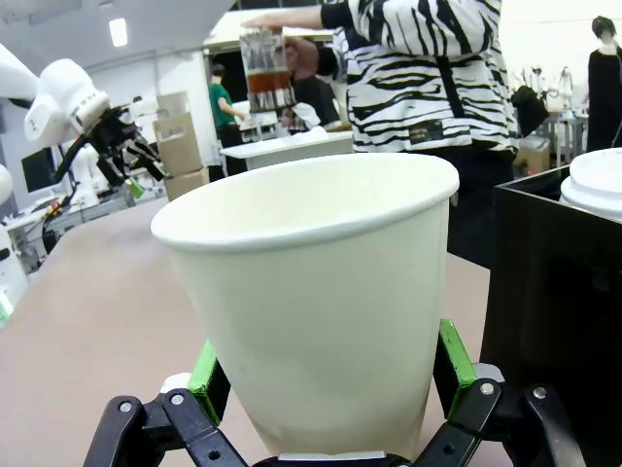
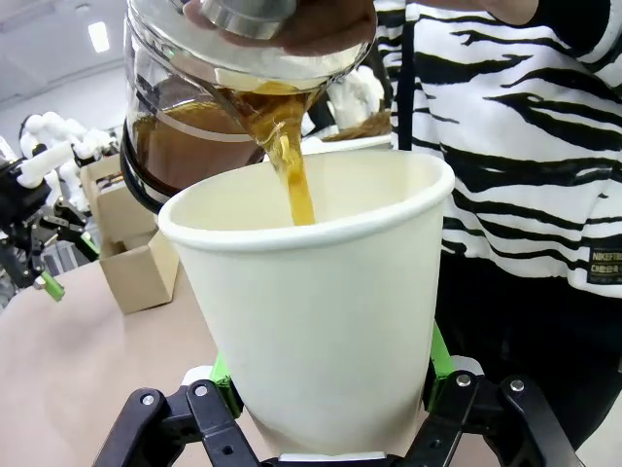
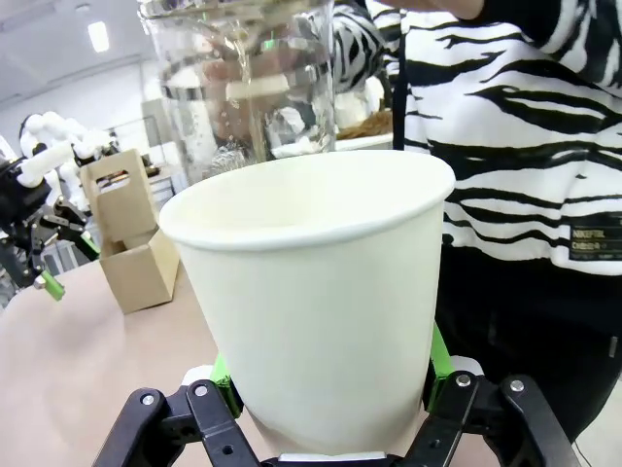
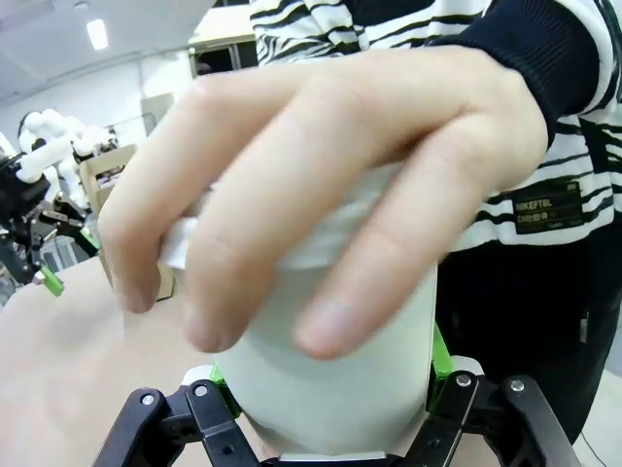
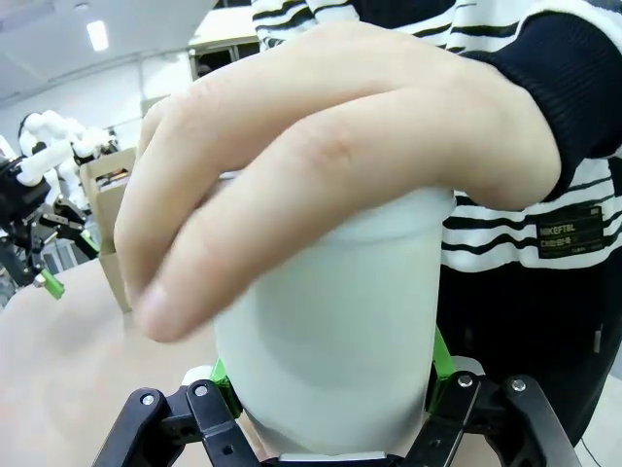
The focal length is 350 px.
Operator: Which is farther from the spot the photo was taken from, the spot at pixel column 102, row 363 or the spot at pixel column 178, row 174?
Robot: The spot at pixel column 102, row 363.
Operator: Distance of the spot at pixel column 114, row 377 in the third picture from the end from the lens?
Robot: 34 centimetres.
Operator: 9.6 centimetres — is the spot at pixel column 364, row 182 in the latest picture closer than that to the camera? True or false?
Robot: True.
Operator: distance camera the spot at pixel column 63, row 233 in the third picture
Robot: 40 centimetres.
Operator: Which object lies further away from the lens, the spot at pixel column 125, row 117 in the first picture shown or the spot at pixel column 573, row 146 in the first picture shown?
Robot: The spot at pixel column 573, row 146 in the first picture shown.
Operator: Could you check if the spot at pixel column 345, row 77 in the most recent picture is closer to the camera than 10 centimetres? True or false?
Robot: True.
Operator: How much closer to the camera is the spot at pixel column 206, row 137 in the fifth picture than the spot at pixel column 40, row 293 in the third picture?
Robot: 53 centimetres.
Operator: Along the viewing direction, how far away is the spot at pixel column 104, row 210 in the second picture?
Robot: 50 centimetres.
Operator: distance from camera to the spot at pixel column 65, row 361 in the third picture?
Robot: 37 centimetres.
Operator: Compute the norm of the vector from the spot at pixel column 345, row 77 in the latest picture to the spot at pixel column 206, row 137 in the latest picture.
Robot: 3 centimetres.
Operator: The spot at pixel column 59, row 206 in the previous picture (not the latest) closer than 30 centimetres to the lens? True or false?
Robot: False.
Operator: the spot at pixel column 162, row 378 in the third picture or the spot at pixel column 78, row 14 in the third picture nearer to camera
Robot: The spot at pixel column 162, row 378 in the third picture.
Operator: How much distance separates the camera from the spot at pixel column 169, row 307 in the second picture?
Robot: 48 centimetres.
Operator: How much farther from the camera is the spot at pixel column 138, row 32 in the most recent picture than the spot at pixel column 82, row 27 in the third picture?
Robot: 113 centimetres.
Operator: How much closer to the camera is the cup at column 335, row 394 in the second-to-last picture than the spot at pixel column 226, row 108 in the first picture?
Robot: 418 centimetres.
